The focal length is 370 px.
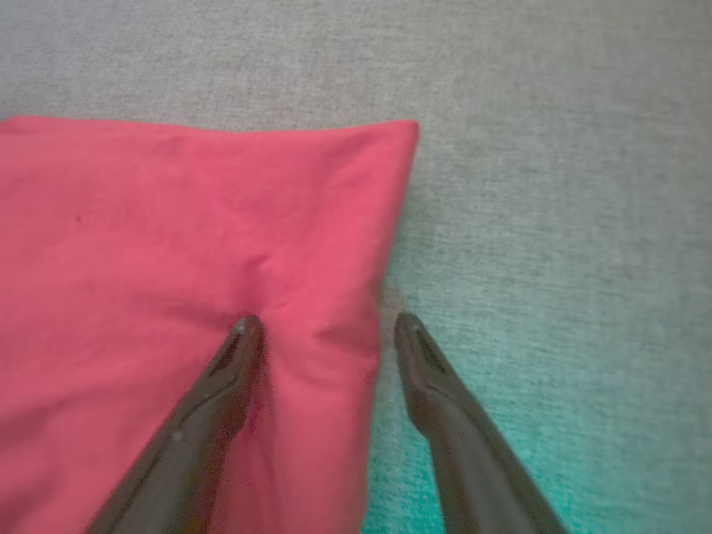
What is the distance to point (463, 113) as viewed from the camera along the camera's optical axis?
0.124 meters

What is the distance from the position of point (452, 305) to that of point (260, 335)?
53 millimetres

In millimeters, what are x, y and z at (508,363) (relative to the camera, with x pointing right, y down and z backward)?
(39, 25, -97)

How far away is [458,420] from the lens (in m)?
0.072

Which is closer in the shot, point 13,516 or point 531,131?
point 13,516

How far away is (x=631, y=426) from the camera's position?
90 mm

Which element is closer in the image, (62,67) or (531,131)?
(531,131)

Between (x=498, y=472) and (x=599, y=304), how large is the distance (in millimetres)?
61

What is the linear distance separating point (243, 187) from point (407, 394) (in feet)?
0.238

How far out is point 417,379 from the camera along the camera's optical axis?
8.4 centimetres

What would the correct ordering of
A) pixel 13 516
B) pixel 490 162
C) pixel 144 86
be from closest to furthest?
pixel 13 516
pixel 490 162
pixel 144 86

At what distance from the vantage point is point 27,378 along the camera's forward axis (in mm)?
84

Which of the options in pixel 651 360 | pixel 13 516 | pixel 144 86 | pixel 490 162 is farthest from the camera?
pixel 144 86

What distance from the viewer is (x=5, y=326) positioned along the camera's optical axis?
0.268ft

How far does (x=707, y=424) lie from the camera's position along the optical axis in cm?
8.9

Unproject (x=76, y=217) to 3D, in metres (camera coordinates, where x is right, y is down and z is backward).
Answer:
(-0.080, -0.014, -0.098)

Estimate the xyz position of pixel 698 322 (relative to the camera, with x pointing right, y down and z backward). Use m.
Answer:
(0.088, 0.014, -0.097)

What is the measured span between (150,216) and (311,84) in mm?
74

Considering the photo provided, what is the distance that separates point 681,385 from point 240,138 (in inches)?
5.32

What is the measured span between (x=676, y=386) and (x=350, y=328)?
8.2cm

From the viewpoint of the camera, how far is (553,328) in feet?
0.324

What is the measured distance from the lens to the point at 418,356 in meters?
0.089

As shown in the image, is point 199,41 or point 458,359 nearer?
point 458,359
